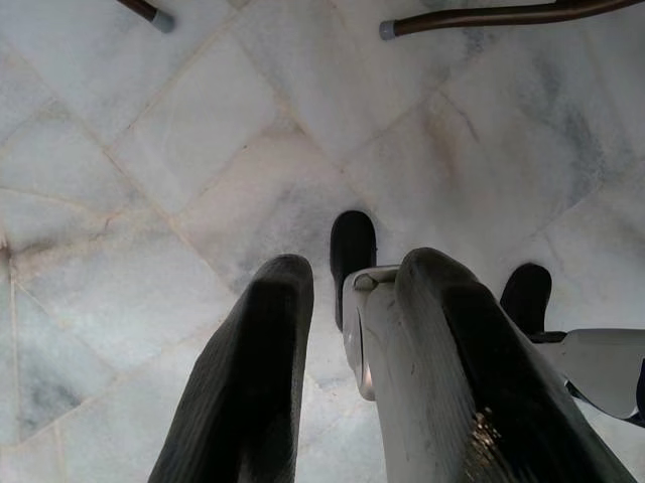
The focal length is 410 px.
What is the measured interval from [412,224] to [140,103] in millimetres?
476

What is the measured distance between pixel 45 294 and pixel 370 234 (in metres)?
0.54

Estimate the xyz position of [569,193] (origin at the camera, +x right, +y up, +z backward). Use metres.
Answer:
(0.408, 0.074, -0.687)

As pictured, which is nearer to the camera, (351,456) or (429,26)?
(429,26)

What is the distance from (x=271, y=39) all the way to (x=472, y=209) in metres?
0.42

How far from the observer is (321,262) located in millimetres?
678

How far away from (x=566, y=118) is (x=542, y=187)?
0.12m

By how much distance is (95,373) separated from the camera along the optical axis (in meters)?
0.68

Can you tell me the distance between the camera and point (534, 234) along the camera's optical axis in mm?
690

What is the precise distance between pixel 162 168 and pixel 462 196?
1.595 feet

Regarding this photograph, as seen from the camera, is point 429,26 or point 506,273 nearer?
point 429,26

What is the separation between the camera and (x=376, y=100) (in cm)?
66.1

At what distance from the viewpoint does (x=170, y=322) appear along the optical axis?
2.219ft

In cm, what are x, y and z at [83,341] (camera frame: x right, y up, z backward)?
(-40.0, -17.1, -67.5)

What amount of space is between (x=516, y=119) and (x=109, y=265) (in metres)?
0.70

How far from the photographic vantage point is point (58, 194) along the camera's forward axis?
0.65 m

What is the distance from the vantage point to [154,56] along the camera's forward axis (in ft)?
2.11

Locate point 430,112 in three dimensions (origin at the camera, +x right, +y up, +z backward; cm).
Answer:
(16.9, 20.4, -66.6)

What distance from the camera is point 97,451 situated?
2.273 ft

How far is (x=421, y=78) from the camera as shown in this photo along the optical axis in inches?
26.03
